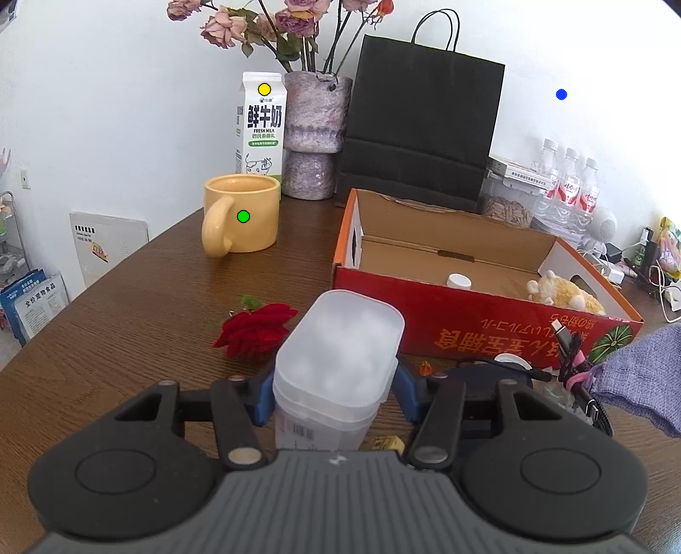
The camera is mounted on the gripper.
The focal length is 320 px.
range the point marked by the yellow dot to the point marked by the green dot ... 262 mm
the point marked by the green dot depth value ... 343 mm
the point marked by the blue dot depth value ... 465 mm
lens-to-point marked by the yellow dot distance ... 441 mm
